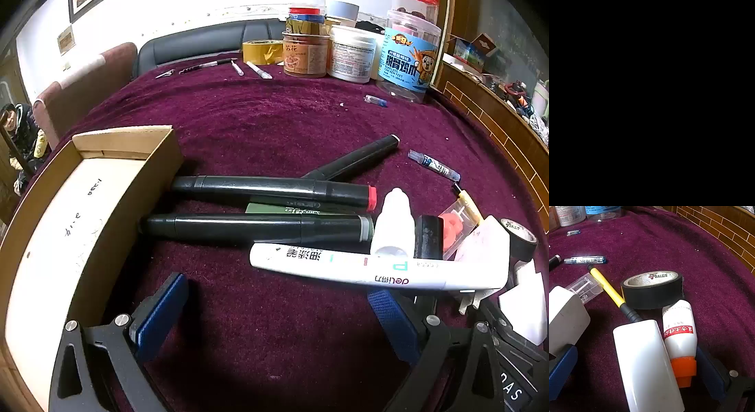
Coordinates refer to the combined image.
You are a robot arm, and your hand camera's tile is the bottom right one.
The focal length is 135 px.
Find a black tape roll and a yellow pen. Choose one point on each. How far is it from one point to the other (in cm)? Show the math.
Black tape roll: pixel (652, 289), depth ≈ 10.0 cm
Yellow pen: pixel (608, 289), depth ≈ 14.1 cm
Offset across the image ≈ 4.2 cm
Depth offset = 14.1 - 10.0 = 4.1 cm
Total distance = sqrt(offset across the image^2 + depth offset^2) = sqrt(4.2^2 + 4.1^2) = 5.9 cm
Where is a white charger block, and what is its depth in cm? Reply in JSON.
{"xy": [647, 370], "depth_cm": 6.0}
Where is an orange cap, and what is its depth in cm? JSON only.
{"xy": [684, 368], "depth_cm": 8.0}
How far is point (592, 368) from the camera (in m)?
0.101
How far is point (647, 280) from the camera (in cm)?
13.9
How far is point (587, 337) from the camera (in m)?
0.118
